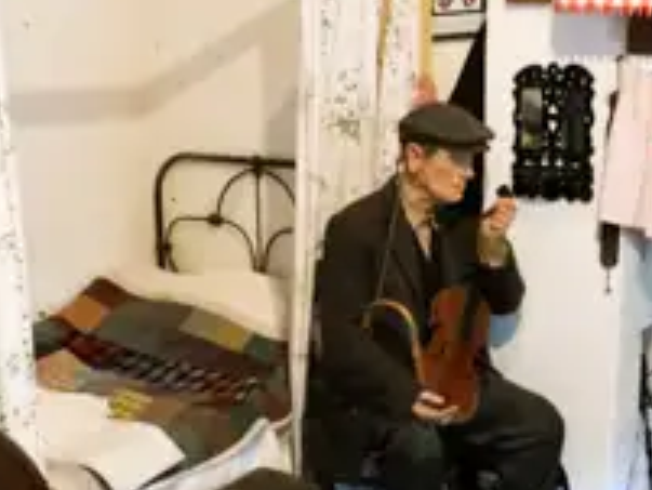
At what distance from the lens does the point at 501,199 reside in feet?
9.51

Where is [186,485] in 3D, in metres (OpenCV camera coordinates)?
(-0.35, 0.60, 2.89)

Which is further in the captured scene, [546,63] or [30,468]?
[546,63]

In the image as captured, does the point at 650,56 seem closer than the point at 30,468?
No

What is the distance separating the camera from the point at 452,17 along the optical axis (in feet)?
10.8

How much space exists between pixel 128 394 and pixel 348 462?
0.64 m

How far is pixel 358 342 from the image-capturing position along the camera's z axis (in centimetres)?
279

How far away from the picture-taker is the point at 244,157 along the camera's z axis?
3899mm

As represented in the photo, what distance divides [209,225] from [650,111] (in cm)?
172

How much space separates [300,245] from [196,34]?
46.4 inches

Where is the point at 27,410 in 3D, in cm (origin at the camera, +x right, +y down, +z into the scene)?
(-58, 33, 230)

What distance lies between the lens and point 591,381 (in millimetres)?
3086

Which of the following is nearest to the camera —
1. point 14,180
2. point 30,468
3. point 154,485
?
point 30,468

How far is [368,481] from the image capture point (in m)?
3.37

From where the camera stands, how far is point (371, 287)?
9.40 feet

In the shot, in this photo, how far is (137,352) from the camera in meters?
3.44

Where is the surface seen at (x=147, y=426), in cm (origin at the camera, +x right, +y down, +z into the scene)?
(-44, 45, 286)

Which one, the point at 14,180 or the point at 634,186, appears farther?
the point at 634,186

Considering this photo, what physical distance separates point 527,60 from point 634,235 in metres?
0.55

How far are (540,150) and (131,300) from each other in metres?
1.43

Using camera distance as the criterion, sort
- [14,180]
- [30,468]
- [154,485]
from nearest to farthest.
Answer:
1. [30,468]
2. [14,180]
3. [154,485]

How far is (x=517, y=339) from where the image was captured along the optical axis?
320cm

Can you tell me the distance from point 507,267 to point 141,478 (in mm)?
1070
